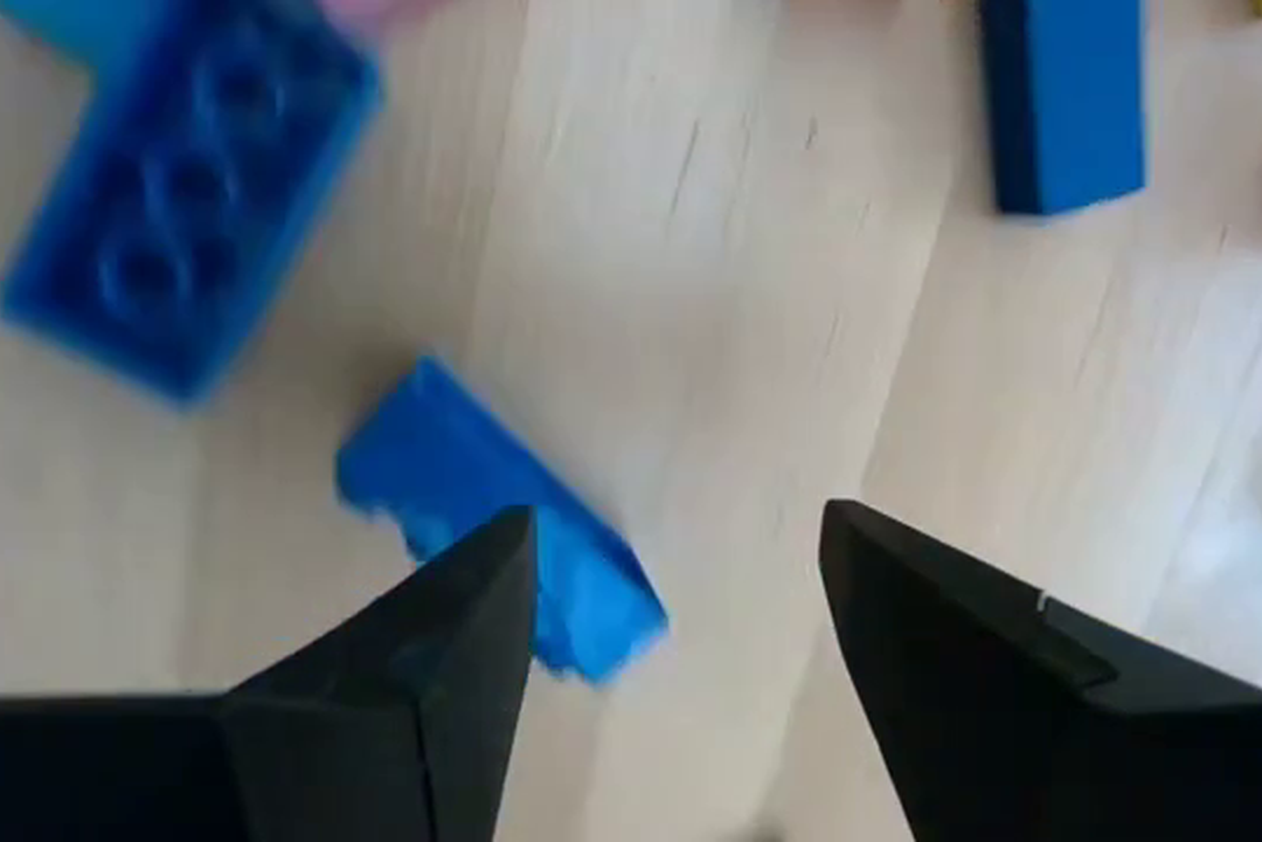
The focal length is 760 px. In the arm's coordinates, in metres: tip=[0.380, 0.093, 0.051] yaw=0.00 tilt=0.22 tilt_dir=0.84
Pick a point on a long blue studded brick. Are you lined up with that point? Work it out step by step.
Long blue studded brick: at (220, 129)
Spot straight below the gripper: (610, 458)
Error right in the image ≈ -0.065 m
Error up in the image ≈ 0.061 m
Image right, in the arm's axes = (cos(yaw), sin(yaw)) = (cos(0.00), sin(0.00)) = (1.000, 0.000)
Image up, in the arm's axes = (-sin(yaw), cos(yaw)) = (0.000, 1.000)
Move = error right × image right + error up × image up = -0.065 × (1.000, 0.000) + 0.061 × (0.000, 1.000) = (-0.065, 0.061) m
Target = tip + move = (0.380, 0.093) + (-0.065, 0.061) = (0.315, 0.154) m
Distance to move = √((-0.065)² + 0.061²) = 0.089 m
Lined up (within 0.02 m)? 0.089 ≥ 0.02, so no
